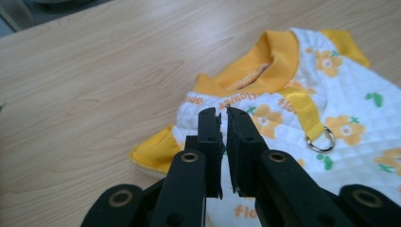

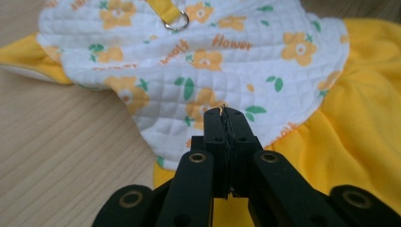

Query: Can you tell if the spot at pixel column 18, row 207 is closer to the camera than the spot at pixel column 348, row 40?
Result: Yes
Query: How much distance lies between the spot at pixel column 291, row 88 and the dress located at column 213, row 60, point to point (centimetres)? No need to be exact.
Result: 6 cm
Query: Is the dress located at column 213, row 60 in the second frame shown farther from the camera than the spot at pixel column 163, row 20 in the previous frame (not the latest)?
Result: No
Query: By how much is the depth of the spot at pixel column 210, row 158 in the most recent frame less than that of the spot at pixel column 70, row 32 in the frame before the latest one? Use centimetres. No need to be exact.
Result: 20 cm
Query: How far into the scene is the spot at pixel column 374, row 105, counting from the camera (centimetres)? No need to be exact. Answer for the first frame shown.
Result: 17 cm
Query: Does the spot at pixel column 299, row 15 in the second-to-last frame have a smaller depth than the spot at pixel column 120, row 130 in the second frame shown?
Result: No
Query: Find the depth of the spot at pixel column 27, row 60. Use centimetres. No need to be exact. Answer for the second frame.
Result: 16 cm
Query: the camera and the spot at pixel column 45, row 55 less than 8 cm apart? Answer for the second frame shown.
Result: No
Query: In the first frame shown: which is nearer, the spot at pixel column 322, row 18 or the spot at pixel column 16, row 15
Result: The spot at pixel column 322, row 18
